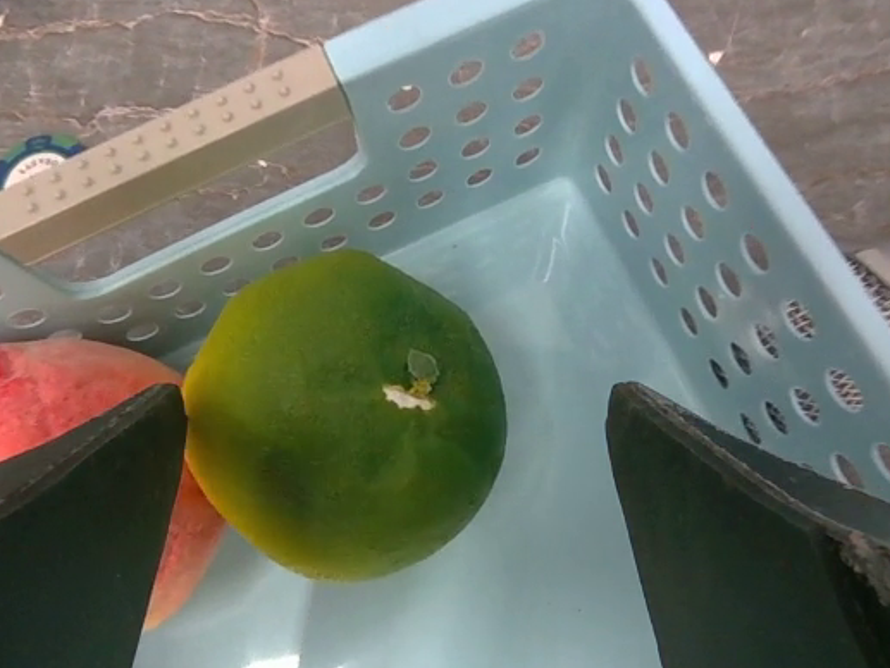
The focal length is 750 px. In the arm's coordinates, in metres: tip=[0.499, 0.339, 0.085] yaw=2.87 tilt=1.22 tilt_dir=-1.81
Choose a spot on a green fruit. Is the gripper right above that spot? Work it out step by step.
Green fruit: pixel (343, 384)
Where the gripper would land: (394, 397)
Error right in the picture ≈ -0.010 m
Error up in the picture ≈ 0.001 m
Picture right, in the arm's axes = (cos(yaw), sin(yaw)) = (cos(2.87), sin(2.87)) = (-0.963, 0.268)
Picture up, in the arm's axes = (-sin(yaw), cos(yaw)) = (-0.268, -0.963)
Move = error right · picture right + error up · picture up = -0.010 · (-0.963, 0.268) + 0.001 · (-0.268, -0.963) = (0.009, -0.004) m
New position = tip + move = (0.499, 0.339) + (0.009, -0.004) = (0.508, 0.335) m
Distance to move = √(0.009² + (-0.004)²) = 0.010 m
Lined up (within 0.02 m)? 0.010 < 0.02, so yes
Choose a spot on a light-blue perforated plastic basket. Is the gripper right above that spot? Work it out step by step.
Light-blue perforated plastic basket: pixel (565, 183)
Where the gripper would land: (394, 397)
Error right in the picture ≈ 0.044 m
Error up in the picture ≈ 0.077 m
Picture right, in the arm's axes = (cos(yaw), sin(yaw)) = (cos(2.87), sin(2.87)) = (-0.963, 0.268)
Picture up, in the arm's axes = (-sin(yaw), cos(yaw)) = (-0.268, -0.963)
Move = error right · picture right + error up · picture up = 0.044 · (-0.963, 0.268) + 0.077 · (-0.268, -0.963) = (-0.063, -0.062) m
New position = tip + move = (0.499, 0.339) + (-0.063, -0.062) = (0.436, 0.277) m
Distance to move = √((-0.063)² + (-0.062)²) = 0.088 m
Lined up (within 0.02 m)? 0.088 ≥ 0.02, so no
